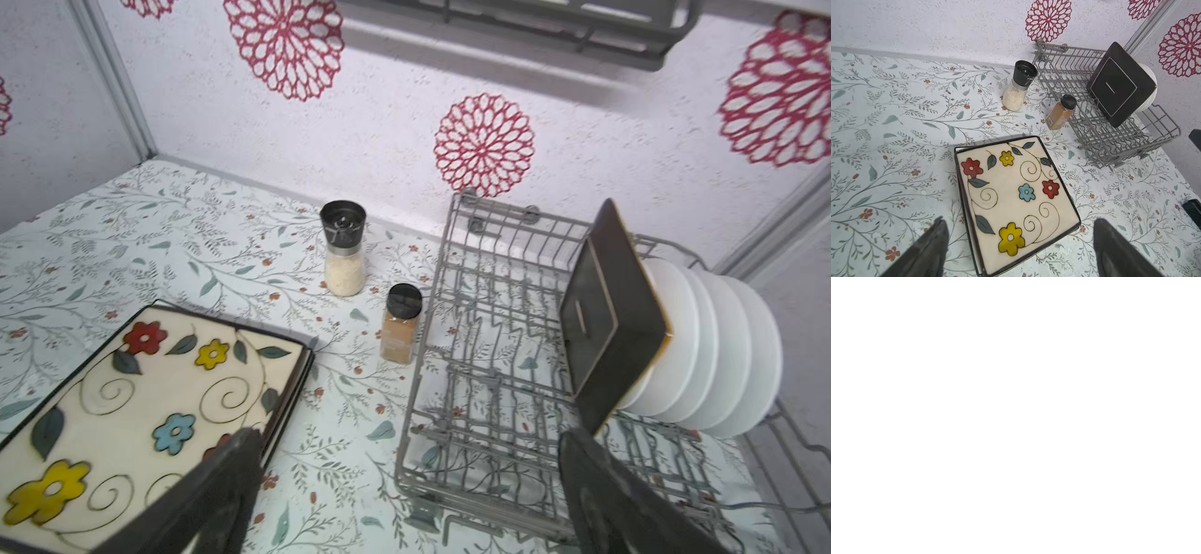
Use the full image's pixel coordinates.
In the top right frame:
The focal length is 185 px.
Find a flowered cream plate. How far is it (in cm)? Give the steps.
Position in the image: (1017, 198)
Endpoints: (964, 214), (1068, 194)
Size in the image = sqrt((1068 - 964)^2 + (214 - 194)^2) = 106 px
Real size ≈ 21.9 cm
Depth = focal length * real size / size in the image = 185 * 21.9 / 106 = 38.2 cm
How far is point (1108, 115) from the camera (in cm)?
66.7
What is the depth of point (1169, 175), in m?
0.644
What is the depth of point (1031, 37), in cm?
67.6
